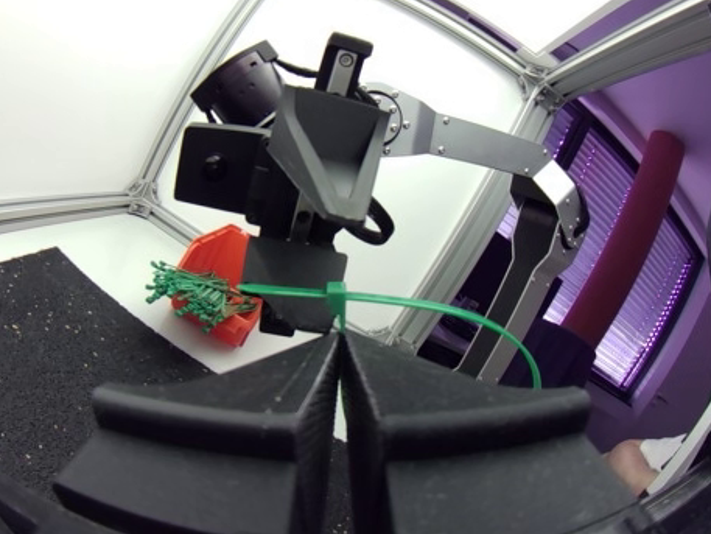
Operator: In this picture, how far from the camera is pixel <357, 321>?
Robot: 83 cm
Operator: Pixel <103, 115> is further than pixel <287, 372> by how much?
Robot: 43 cm
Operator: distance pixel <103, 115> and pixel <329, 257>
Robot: 62 cm
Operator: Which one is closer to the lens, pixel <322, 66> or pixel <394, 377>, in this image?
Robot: pixel <394, 377>
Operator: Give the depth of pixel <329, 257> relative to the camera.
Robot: 18 cm
